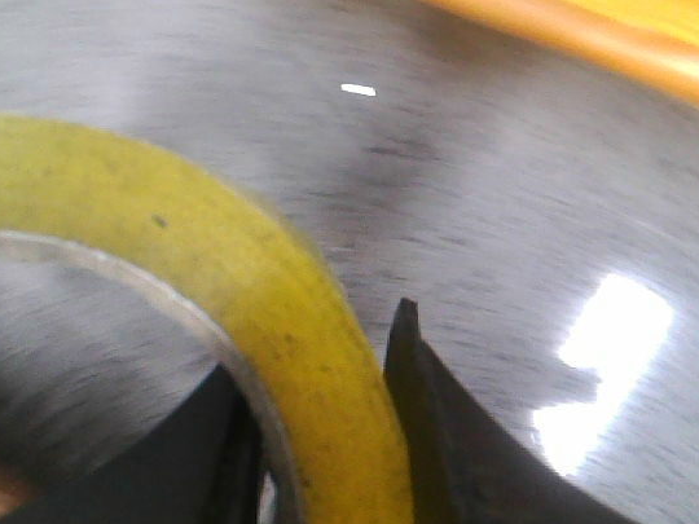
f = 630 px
The distance between the lens and the spot at (144, 52) is 24.2 centimeters.
Looking through the camera, the spot at (691, 458) is about 20.1 centimeters away.
The distance between the lens and the spot at (429, 78) is 21.9 centimeters.
The real-world distance between the spot at (333, 340) and the spot at (267, 338) is approximately 0.9 centimeters.
The spot at (423, 124) lies at a distance from the spot at (691, 458) of about 13.5 centimeters.
The spot at (423, 124) sits 22.0 centimeters from the camera.
